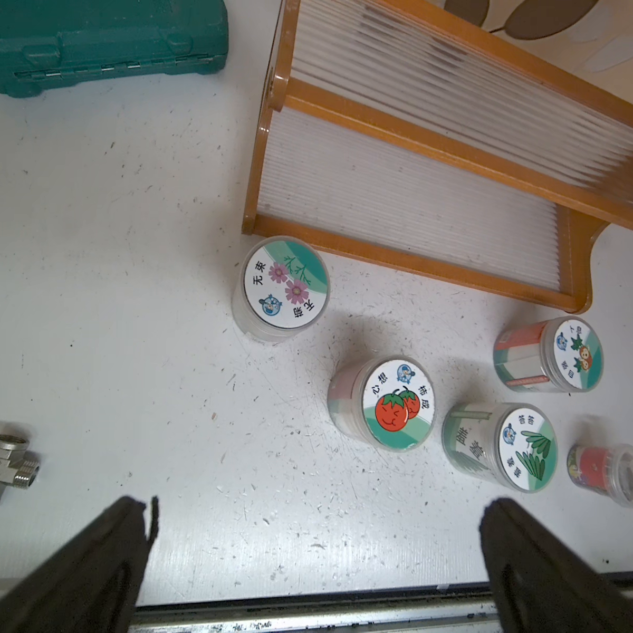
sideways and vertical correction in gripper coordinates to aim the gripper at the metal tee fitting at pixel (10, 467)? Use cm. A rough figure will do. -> left 25, then down 14
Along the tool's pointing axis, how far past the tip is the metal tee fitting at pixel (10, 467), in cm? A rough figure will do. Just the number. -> 14
